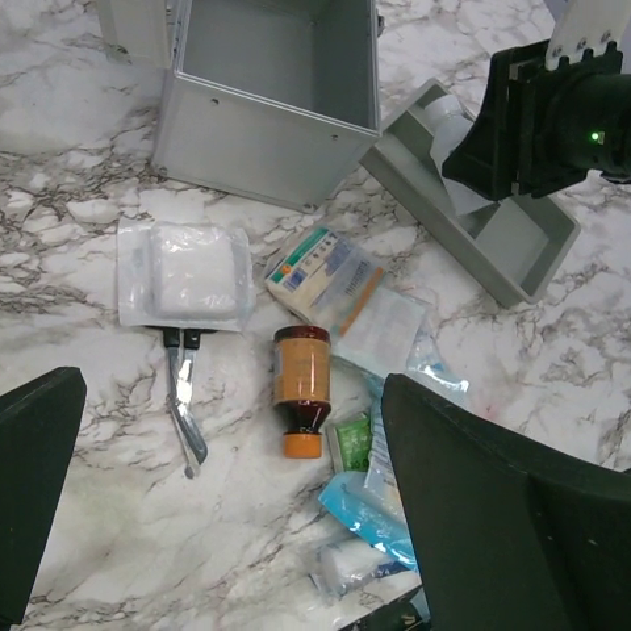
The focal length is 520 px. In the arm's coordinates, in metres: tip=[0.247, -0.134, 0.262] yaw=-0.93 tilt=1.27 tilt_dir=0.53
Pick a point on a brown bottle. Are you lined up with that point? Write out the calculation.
Brown bottle: at (303, 347)
Spot straight below the gripper: (127, 467)
Offset right in the image ≈ 0.120 m
Offset up in the image ≈ 0.088 m
Image right, in the arm's axes = (cos(yaw), sin(yaw)) = (cos(-0.93), sin(-0.93)) = (0.598, -0.802)
Image up, in the arm's axes = (-sin(yaw), cos(yaw)) = (0.802, 0.598)
Move = offset right × image right + offset up × image up = 0.120 × (0.598, -0.802) + 0.088 × (0.802, 0.598) = (0.142, -0.044) m
New position = tip + move = (0.247, -0.134) + (0.142, -0.044) = (0.389, -0.178) m
Distance to move = √(0.142² + (-0.044)²) = 0.149 m
Lined up (within 0.02 m)? 0.149 ≥ 0.02, so no
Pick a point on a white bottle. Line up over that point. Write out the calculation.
White bottle: at (448, 121)
Spot straight below the gripper: (127, 467)
Offset right in the image ≈ 0.235 m
Offset up in the image ≈ 0.281 m
Image right, in the arm's axes = (cos(yaw), sin(yaw)) = (cos(-0.93), sin(-0.93)) = (0.598, -0.802)
Image up, in the arm's axes = (-sin(yaw), cos(yaw)) = (0.802, 0.598)
Move = offset right × image right + offset up × image up = 0.235 × (0.598, -0.802) + 0.281 × (0.802, 0.598) = (0.366, -0.020) m
New position = tip + move = (0.247, -0.134) + (0.366, -0.020) = (0.613, -0.154) m
Distance to move = √(0.366² + (-0.020)²) = 0.367 m
Lined up before the move (within 0.02 m)? 0.367 ≥ 0.02, so no
